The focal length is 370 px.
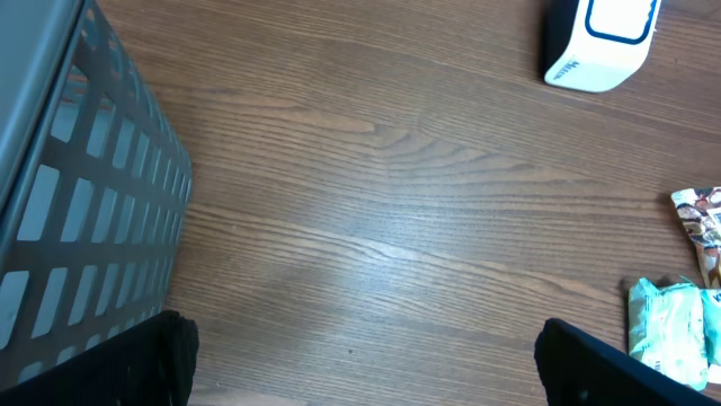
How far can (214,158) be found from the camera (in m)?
0.365

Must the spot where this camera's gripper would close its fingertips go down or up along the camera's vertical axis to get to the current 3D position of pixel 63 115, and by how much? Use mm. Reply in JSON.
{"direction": "up", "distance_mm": 64}

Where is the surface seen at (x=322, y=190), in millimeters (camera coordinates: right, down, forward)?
(-40, -15, 376)

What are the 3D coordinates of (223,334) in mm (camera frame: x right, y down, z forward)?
(-131, 123, 344)

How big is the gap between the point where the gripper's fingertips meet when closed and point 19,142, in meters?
0.111

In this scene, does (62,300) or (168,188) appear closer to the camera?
(62,300)

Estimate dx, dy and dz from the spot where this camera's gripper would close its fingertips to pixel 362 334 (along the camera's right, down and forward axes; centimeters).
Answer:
(0.1, 9.5, 26.6)

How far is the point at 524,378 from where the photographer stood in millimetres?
378

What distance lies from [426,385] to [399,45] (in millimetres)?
362

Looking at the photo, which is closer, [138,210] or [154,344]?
[154,344]

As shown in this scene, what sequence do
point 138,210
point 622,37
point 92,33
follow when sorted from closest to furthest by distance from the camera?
point 92,33, point 138,210, point 622,37

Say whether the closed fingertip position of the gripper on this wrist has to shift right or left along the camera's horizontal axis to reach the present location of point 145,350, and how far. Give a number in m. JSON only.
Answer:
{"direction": "left", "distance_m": 0.046}

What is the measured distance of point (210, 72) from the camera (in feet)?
1.234

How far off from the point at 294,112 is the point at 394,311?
230mm

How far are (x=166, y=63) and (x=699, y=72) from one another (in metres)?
0.637

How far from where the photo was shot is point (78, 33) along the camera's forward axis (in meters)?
0.124

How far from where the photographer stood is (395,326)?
36.7 cm

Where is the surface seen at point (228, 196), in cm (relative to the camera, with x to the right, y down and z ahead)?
(-13.2, -0.7, 36.1)

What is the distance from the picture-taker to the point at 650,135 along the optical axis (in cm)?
44.0

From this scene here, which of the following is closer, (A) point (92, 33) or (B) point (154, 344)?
(B) point (154, 344)

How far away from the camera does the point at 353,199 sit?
0.379 meters

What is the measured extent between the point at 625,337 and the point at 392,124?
1.141 ft

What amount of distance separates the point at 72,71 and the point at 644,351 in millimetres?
510

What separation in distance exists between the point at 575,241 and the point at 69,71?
17.71 inches

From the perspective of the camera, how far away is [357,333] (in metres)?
0.361

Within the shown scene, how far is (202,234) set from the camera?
353 millimetres

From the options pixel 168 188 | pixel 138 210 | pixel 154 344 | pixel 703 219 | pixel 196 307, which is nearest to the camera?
pixel 154 344
